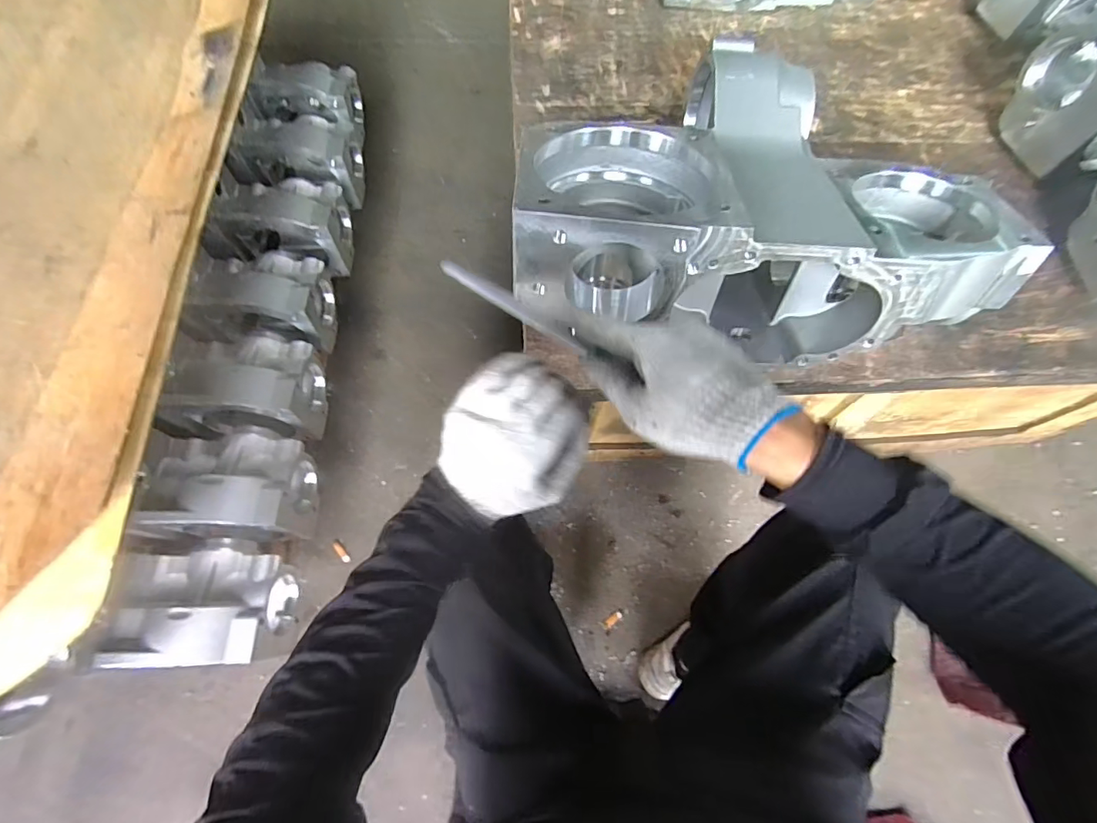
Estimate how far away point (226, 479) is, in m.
0.674
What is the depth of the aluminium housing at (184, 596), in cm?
67.3
